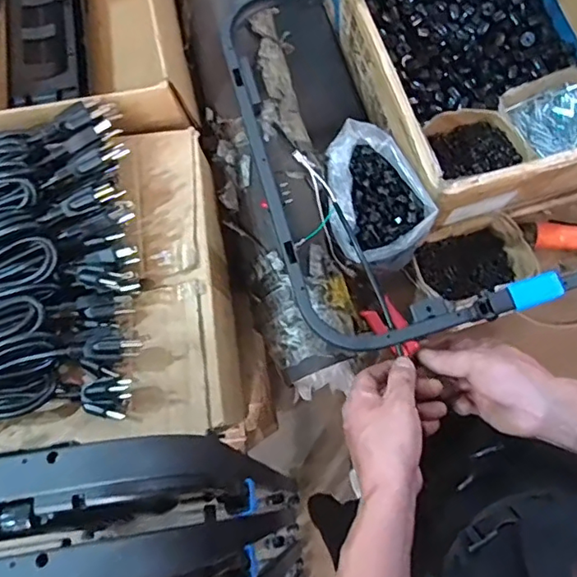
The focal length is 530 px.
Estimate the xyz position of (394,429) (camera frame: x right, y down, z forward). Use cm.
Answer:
(10.0, 12.6, 51.0)

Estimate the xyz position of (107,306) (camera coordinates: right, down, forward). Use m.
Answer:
(-0.187, 0.014, 0.574)

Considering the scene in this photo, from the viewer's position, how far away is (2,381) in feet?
1.859

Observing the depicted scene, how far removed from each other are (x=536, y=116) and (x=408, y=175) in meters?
0.304

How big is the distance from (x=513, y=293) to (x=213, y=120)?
42.0 cm

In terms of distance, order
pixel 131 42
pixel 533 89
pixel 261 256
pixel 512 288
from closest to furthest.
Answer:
1. pixel 512 288
2. pixel 261 256
3. pixel 533 89
4. pixel 131 42

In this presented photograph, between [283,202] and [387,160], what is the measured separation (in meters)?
0.167

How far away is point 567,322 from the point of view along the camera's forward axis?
1.434 m

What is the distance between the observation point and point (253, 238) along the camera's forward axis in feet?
2.144

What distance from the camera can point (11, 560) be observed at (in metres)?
0.412

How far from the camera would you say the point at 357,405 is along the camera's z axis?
1.780 ft

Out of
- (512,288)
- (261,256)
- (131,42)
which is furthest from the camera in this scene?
(131,42)

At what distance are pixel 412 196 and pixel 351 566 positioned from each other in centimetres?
42.6

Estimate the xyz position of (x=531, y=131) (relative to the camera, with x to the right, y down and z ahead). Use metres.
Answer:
(0.386, -0.252, 0.797)

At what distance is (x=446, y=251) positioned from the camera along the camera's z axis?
81.7 centimetres

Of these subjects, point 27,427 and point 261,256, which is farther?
point 261,256

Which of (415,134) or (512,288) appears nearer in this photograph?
(512,288)

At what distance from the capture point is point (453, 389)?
0.639 m

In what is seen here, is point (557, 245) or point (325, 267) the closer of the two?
point (325, 267)

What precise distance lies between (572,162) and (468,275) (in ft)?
0.734

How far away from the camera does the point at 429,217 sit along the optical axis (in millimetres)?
644

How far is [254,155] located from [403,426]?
0.345 m

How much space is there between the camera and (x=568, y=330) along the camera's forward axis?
144.1cm
